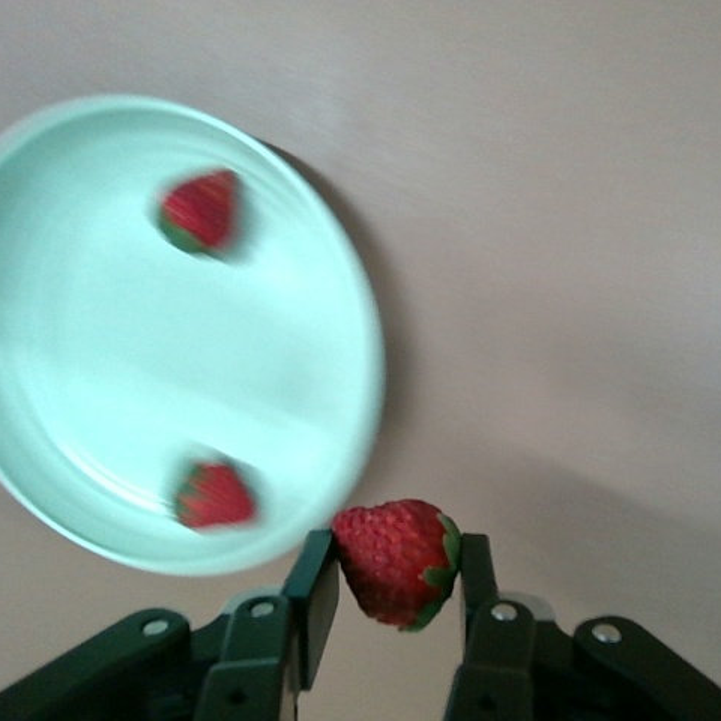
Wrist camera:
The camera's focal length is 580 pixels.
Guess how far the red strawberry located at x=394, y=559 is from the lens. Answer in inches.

5.4

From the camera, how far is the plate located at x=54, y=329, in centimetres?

26.7

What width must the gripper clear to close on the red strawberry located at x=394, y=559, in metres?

0.029

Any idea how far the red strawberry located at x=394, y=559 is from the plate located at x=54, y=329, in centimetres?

22.0

